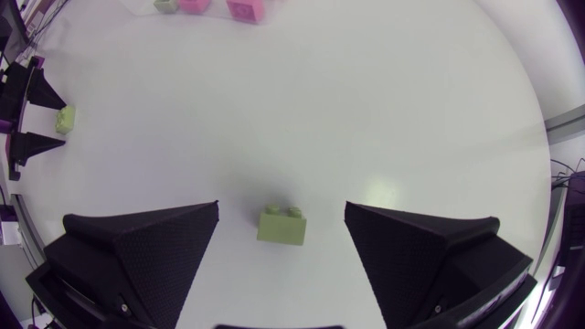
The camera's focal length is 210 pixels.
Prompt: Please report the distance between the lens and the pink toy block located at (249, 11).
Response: Seen from the camera, the pink toy block located at (249, 11) lies at a depth of 17.1cm.

